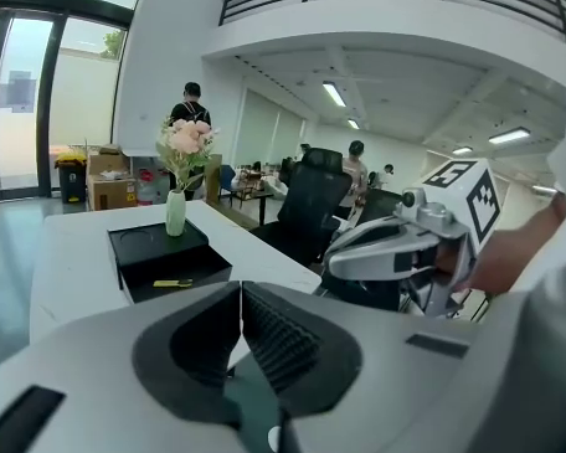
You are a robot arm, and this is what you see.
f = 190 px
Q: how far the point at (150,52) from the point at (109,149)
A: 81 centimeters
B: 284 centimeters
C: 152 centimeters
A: C: 152 centimeters
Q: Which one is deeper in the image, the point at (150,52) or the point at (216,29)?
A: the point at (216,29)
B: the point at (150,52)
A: A: the point at (216,29)
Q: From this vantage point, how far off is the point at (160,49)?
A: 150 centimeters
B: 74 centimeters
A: A: 150 centimeters
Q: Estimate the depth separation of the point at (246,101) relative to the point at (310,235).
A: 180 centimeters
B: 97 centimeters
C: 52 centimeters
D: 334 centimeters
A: A: 180 centimeters
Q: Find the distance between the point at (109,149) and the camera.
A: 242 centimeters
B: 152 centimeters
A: B: 152 centimeters
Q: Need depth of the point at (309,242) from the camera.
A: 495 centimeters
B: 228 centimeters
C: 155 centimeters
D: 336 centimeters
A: C: 155 centimeters
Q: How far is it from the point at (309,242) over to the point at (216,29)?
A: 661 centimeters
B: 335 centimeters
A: B: 335 centimeters
